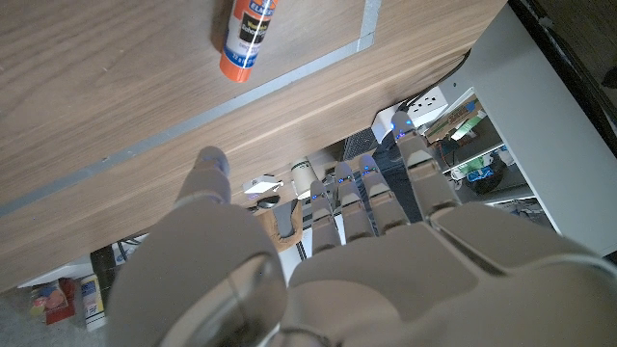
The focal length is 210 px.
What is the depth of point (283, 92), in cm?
27.3
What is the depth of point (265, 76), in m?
0.24
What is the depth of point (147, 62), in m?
0.17
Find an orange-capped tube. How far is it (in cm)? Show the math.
Location: (247, 42)
Edges: (228, 30), (260, 42)
Size in pixels = sqrt((260 - 228)^2 + (42 - 30)^2) = 34 px
Actual size ≈ 2.5 cm
Depth = focal length * actual size / size in pixels = 210 * 2.5 / 34 = 15.4 cm
